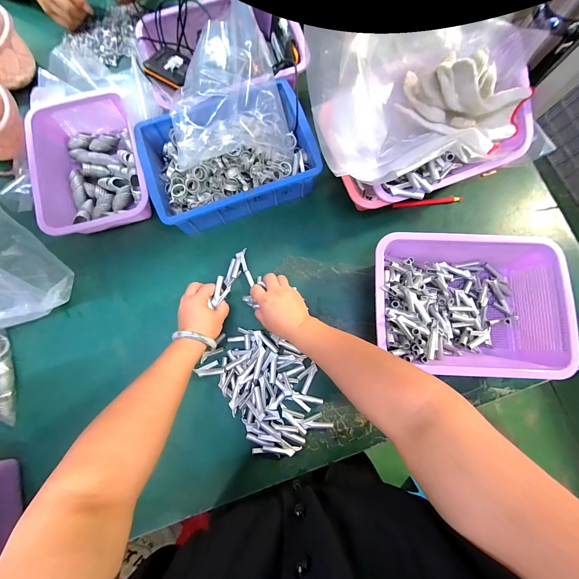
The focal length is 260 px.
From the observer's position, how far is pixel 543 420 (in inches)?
42.61

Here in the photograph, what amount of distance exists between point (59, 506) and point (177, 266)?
1.202ft

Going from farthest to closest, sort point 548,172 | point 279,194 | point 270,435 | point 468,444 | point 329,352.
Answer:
point 548,172 > point 279,194 > point 270,435 > point 329,352 > point 468,444

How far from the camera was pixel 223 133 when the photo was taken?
45.2 centimetres

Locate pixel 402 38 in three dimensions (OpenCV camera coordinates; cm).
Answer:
(15.5, -34.5, 35.4)

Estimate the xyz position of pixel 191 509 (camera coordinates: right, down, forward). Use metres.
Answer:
(-0.160, 0.361, 0.422)

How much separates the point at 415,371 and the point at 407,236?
0.235 meters

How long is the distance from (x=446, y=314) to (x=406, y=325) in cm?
10.7

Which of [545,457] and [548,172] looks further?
[548,172]

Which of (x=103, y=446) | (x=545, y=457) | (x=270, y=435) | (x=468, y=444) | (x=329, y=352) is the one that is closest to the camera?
(x=468, y=444)

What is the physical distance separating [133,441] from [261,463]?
0.785 feet

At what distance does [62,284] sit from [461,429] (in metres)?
0.597

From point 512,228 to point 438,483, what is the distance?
511 millimetres

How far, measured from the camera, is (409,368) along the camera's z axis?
0.284 metres

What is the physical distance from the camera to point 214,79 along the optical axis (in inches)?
18.02

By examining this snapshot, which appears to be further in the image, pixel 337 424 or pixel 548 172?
pixel 548 172

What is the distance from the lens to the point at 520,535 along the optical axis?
14.7cm

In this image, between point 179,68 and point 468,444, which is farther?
point 179,68

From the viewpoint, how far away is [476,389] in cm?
45.1

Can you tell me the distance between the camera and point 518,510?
15.9 cm

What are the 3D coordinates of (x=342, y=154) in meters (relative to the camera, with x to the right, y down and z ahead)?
(0.081, -0.205, 0.392)

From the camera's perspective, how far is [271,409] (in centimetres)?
43.8

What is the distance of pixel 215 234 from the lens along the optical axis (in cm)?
51.5
